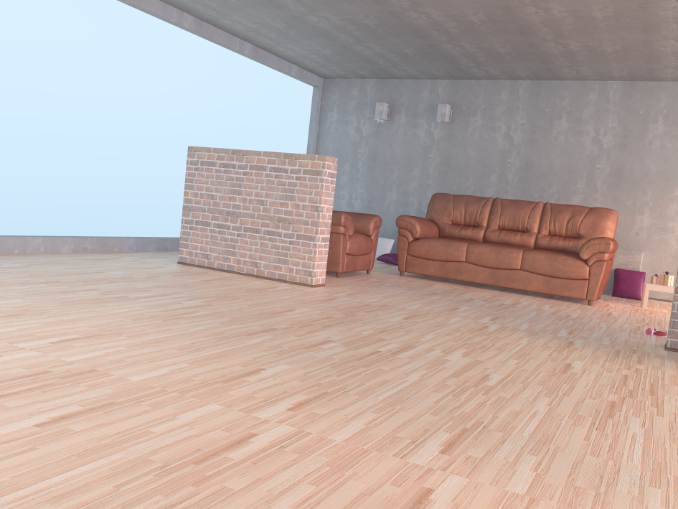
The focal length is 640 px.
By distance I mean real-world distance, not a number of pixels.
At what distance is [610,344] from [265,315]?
7.05 ft

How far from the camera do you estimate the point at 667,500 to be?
5.42 feet

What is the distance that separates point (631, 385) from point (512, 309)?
2.22m

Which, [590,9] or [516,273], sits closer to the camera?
[590,9]

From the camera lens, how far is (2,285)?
147 inches

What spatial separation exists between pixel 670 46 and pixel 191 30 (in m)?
4.71

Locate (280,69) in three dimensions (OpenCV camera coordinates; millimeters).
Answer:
(-755, -2378, 8207)

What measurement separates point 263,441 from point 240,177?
3893mm

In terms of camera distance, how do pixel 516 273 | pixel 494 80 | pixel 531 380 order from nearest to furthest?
pixel 531 380 → pixel 516 273 → pixel 494 80

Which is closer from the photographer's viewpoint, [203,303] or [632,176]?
[203,303]

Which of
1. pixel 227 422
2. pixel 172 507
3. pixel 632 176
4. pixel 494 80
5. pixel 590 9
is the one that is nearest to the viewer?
pixel 172 507

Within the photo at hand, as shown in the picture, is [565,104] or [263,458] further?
[565,104]

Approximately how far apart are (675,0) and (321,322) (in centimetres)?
366

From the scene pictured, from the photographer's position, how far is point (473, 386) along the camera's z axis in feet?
8.48

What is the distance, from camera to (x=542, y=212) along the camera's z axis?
22.6 feet

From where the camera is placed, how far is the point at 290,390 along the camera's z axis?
2.26 m

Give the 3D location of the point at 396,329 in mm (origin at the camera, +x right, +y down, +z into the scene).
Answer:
(331, 434, 3658)

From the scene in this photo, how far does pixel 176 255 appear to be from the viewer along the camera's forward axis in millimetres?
6413

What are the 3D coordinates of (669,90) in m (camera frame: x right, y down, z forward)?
(3.73, -1.86, 7.16)

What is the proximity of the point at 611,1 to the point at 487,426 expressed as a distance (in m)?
4.11

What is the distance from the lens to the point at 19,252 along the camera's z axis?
207 inches

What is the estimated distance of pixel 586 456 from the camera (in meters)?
1.91

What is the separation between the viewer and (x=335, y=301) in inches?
177
